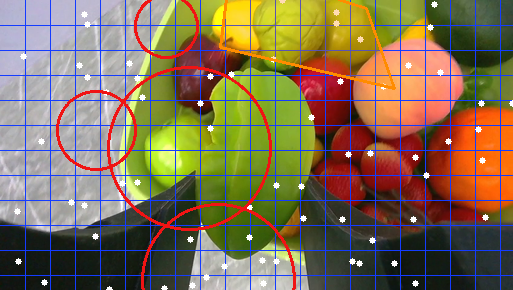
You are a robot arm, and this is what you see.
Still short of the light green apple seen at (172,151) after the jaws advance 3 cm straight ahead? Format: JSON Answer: {"result": true}
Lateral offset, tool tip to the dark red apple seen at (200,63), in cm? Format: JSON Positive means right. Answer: {"right_cm": -6.0}
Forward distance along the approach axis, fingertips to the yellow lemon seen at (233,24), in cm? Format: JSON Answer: {"result_cm": 21.1}
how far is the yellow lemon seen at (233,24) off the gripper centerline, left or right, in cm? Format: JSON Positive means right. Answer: {"right_cm": -2.7}
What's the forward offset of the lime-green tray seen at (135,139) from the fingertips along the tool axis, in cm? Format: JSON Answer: {"result_cm": 9.3}
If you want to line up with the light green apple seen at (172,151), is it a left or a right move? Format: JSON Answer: {"result": "left"}
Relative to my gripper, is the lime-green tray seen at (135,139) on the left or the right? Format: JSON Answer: {"result": "left"}
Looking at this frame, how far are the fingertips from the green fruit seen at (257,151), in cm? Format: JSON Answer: {"result_cm": 3.8}
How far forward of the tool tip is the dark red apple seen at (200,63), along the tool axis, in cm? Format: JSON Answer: {"result_cm": 16.1}
